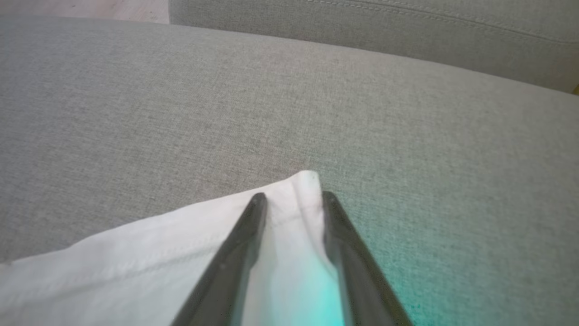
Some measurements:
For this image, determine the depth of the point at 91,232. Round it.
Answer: 10 cm
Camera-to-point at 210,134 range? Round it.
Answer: 11 cm
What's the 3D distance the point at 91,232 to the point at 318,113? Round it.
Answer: 12 cm
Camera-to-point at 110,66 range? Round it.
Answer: 14 cm
